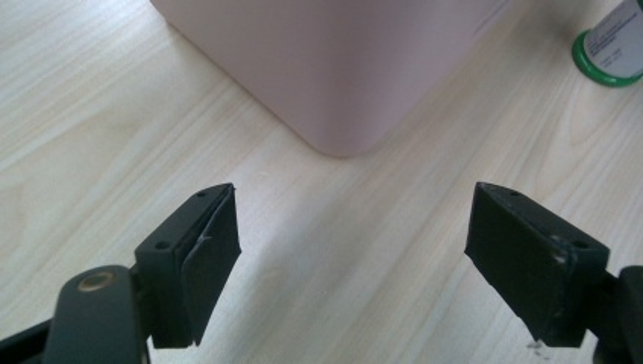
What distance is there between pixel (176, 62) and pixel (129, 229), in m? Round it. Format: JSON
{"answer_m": 0.08}
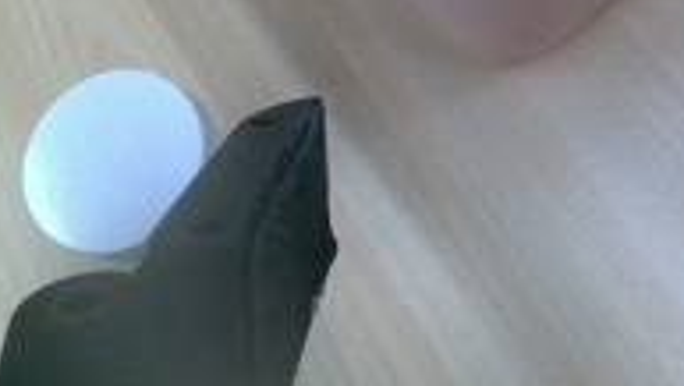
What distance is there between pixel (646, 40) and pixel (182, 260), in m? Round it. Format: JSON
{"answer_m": 0.17}
